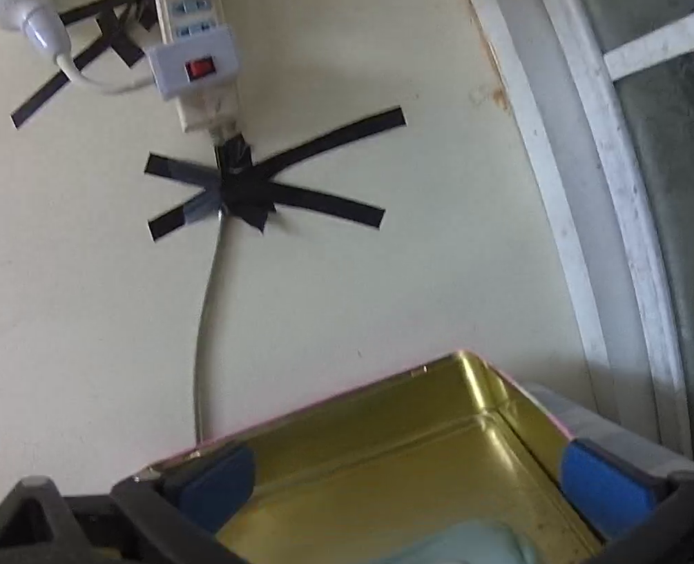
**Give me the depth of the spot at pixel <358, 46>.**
41.5 cm

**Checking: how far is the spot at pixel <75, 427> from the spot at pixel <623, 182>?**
53.7 cm

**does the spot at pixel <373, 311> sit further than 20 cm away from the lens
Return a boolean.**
true

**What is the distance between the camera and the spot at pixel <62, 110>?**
39.4 cm

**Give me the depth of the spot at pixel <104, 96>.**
39.7 cm

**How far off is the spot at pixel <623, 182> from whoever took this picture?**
39.0 cm

